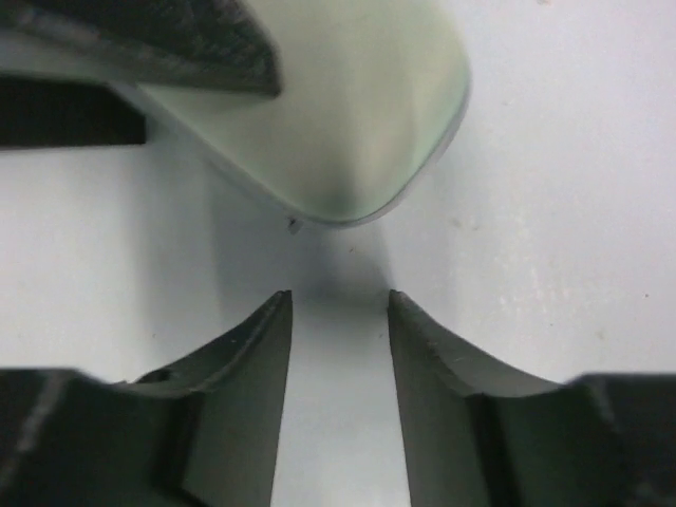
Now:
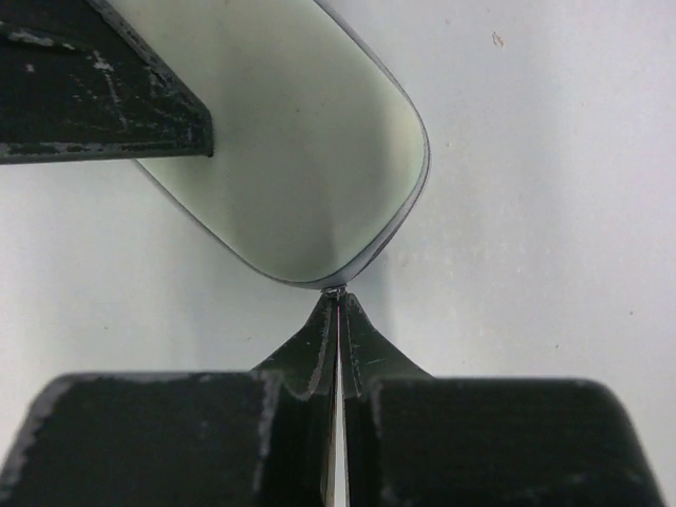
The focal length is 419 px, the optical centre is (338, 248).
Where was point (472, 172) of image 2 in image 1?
[528, 132]
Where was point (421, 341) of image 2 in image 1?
[498, 312]
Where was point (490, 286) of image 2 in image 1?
[562, 245]
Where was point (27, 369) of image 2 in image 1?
hidden
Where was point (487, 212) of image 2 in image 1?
[548, 170]
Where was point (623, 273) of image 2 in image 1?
out of view
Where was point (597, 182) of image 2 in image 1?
[654, 128]
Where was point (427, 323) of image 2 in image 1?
[501, 292]
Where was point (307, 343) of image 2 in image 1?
on the gripper
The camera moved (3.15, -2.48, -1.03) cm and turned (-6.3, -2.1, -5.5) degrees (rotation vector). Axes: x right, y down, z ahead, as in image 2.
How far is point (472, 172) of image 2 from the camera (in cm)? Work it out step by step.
Same point in image 1: (528, 132)
Lens distortion: small
Corrected for the turn = (528, 132) rotated by (6.3, 2.1, 5.5) degrees = (567, 99)
Shift in x = 567 - 472 = 95 px
Pixels from centre = 567 - 338 = 229 px
Depth = (focal length · move right - pixels from centre · move ahead) / shift = (419 · 3.15 - 229 · (-1.03)) / 95 = (1319.85 - (-235.87)) / 95 = 1555.72 / 95 = 16.4 cm
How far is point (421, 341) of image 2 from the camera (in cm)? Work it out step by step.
Same point in image 1: (498, 312)
Lens distortion: small
Corrected for the turn = (498, 312) rotated by (6.3, 2.1, 5.5) degrees = (509, 282)
Shift in x = 509 - 421 = 88 px
Pixels from centre = 509 - 338 = 171 px
Depth = (focal length · move right - pixels from centre · move ahead) / shift = (419 · 3.15 - 171 · (-1.03)) / 88 = (1319.85 - (-176.13)) / 88 = 1495.98 / 88 = 17.0 cm
